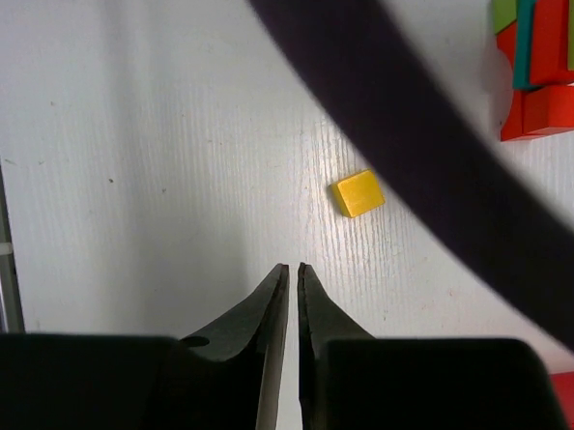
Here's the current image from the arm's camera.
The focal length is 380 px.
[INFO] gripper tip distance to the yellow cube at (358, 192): 10.7 cm
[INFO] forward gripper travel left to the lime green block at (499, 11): 20.0 cm
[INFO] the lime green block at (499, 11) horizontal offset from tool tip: right: 13.6 cm
